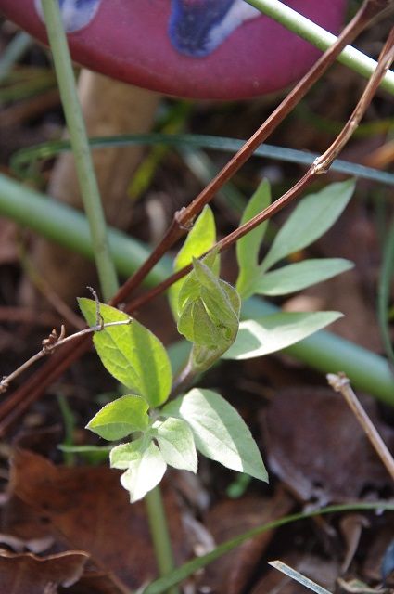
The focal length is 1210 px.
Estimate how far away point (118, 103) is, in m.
0.362
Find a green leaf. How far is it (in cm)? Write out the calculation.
Position in the image: (276, 332)
Opposite edges: (222, 355), (338, 312)
Apparent span = sqrt((338 - 222)^2 + (355 - 312)^2) = 124 px
True span: about 2.9 cm
Distance from the camera = focal length * true span / apparent span = 1210 * 2.9 / 124 = 28.3 cm
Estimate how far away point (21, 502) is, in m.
0.321
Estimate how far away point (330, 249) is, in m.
0.432
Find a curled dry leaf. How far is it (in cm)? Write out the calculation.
Position in the image: (91, 514)
Opposite edges: (11, 471), (182, 561)
Apparent span = sqrt((182 - 11)^2 + (561 - 471)^2) = 193 px
True span: about 5.2 cm
Distance from the camera = focal length * true span / apparent span = 1210 * 5.2 / 193 = 32.6 cm
